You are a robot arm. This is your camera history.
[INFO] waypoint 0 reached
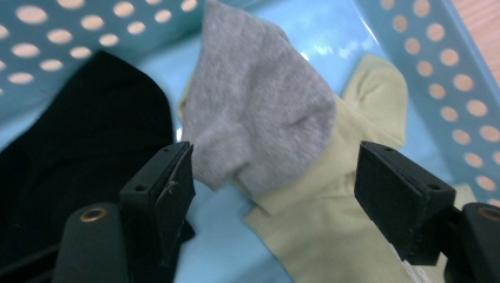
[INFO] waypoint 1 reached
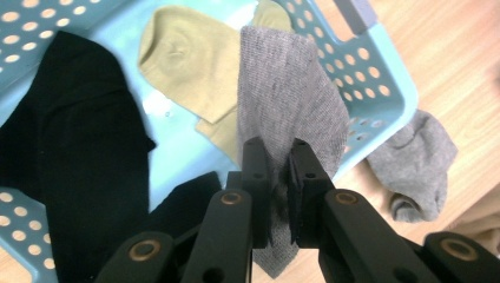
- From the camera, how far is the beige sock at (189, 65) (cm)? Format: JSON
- {"estimate_cm": 20.9}
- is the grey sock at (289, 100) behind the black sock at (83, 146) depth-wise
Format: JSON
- {"estimate": false}
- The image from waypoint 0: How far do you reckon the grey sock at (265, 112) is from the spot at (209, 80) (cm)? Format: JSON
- {"estimate_cm": 3.6}
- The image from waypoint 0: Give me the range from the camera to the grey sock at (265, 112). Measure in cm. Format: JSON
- {"estimate_cm": 14.0}
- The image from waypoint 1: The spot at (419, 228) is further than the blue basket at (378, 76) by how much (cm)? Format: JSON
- {"estimate_cm": 10.3}
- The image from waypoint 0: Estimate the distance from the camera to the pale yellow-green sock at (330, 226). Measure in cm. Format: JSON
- {"estimate_cm": 15.1}
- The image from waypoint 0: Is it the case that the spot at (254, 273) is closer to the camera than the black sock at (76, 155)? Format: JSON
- {"estimate": false}
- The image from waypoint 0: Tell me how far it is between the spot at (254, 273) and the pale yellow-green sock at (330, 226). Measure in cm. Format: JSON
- {"estimate_cm": 5.3}
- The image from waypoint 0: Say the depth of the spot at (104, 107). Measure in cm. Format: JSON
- {"estimate_cm": 13.6}
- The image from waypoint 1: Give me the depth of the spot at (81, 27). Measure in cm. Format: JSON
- {"estimate_cm": 20.2}
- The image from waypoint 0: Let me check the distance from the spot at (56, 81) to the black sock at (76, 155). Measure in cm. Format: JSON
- {"estimate_cm": 4.4}
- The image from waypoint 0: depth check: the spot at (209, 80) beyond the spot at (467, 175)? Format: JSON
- {"estimate": false}
